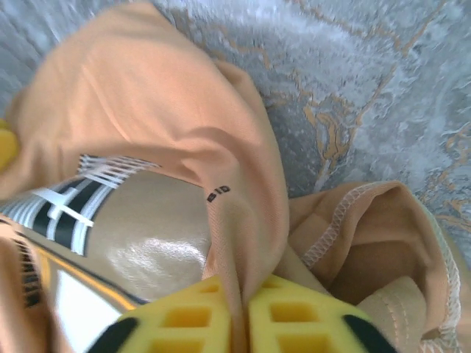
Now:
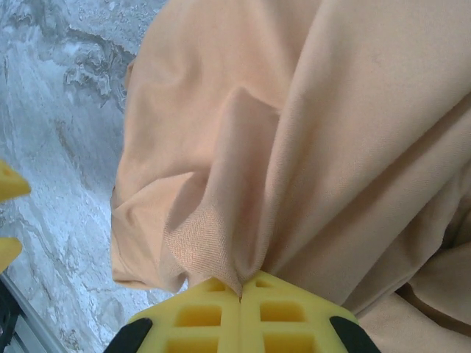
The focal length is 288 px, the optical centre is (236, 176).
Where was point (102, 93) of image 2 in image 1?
out of view
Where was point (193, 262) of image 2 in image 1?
moved
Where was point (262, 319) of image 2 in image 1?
on the gripper
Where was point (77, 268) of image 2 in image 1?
out of view
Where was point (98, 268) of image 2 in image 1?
out of view
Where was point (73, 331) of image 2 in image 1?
out of view
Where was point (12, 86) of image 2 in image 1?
out of view
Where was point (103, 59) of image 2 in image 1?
out of view
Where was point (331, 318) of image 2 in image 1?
on the gripper
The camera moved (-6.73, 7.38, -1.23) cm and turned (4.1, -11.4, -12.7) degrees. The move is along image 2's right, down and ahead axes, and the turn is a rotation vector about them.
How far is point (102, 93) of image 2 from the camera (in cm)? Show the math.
In image 1: out of view, so can't triangulate
Depth by eye ≈ 30.9 cm
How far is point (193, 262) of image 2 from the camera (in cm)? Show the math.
In image 1: it moved, so can't triangulate
Depth by eye ≈ 8.2 cm
